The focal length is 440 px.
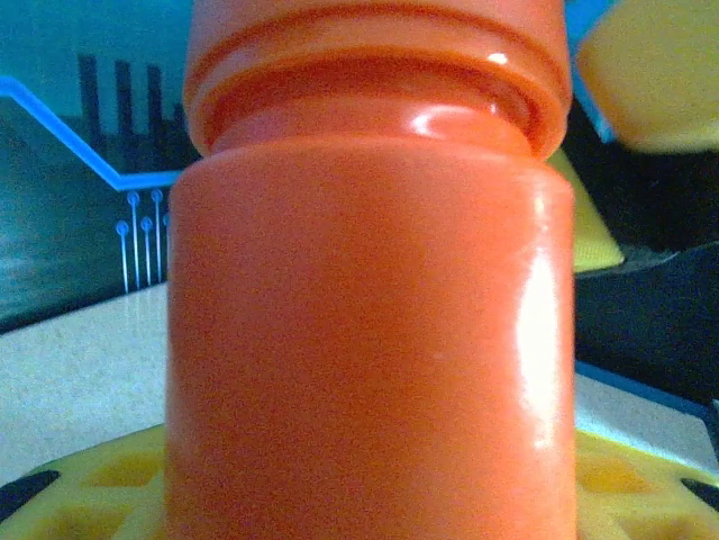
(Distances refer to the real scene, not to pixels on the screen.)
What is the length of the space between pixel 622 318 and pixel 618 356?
0.055m

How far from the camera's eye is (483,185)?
0.046 m

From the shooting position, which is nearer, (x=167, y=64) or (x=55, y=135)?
(x=55, y=135)

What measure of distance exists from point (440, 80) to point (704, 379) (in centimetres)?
69.2

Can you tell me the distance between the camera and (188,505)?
0.049 metres

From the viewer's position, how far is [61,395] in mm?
401

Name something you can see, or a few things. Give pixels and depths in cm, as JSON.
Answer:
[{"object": "bottle", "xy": [371, 339], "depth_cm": 4.4}]

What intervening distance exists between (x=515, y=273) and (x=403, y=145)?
0.018 m

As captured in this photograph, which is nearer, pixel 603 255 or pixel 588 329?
pixel 603 255

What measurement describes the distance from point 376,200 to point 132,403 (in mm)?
440

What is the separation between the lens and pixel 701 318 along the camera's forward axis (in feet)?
1.795

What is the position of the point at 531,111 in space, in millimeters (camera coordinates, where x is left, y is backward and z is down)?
(-23, -57, -21)

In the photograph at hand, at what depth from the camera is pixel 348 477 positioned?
44mm

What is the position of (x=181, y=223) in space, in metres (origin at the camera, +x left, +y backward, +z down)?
(0.021, -0.051, -0.005)

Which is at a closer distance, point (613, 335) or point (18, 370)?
point (18, 370)

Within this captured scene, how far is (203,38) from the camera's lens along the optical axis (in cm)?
5.4

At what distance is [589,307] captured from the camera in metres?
0.608

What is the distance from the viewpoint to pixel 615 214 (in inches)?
5.68
